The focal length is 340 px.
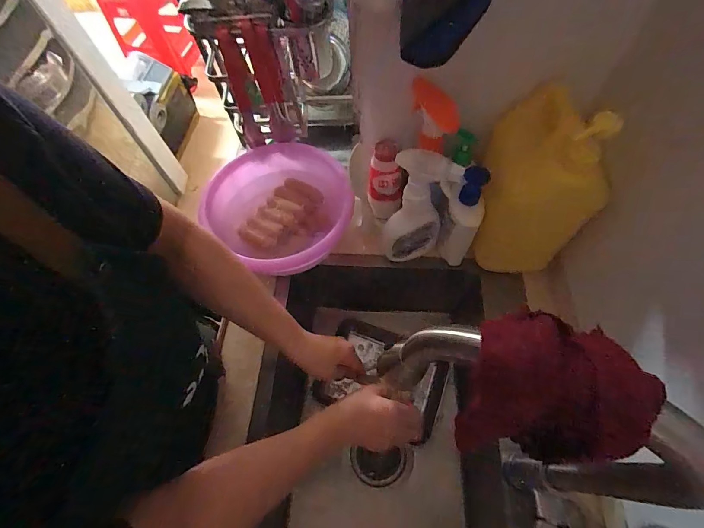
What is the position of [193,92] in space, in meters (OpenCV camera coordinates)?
(-1.049, -1.135, 2.279)

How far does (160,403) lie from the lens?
0.39 meters

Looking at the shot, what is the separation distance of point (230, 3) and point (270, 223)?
0.35 metres

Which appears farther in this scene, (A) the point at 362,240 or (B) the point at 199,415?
(A) the point at 362,240

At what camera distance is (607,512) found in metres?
0.42

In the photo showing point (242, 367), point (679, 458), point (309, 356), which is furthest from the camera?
point (242, 367)

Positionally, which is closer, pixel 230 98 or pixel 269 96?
pixel 269 96

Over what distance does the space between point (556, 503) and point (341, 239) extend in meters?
0.51

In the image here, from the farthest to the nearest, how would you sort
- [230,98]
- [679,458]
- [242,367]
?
[230,98], [242,367], [679,458]

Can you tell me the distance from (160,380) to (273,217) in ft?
1.13

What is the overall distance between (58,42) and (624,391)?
176.7 centimetres

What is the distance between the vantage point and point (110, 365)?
1.259 ft

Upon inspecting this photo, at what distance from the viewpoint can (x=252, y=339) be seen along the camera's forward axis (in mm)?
601

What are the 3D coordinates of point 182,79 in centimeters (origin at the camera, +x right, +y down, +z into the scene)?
(-107.3, -117.2, 218.2)

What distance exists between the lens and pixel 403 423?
1.493ft

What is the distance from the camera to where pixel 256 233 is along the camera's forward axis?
640 millimetres

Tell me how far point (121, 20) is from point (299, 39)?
7.569ft

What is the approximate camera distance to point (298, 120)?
0.64 meters

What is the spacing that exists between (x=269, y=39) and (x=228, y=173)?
24.5 cm

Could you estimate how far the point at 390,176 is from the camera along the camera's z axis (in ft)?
2.00

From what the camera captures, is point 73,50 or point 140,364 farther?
point 73,50

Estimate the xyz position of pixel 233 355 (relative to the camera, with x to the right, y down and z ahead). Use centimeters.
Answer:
(-20.1, 15.6, 58.4)

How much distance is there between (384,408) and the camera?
1.488 ft
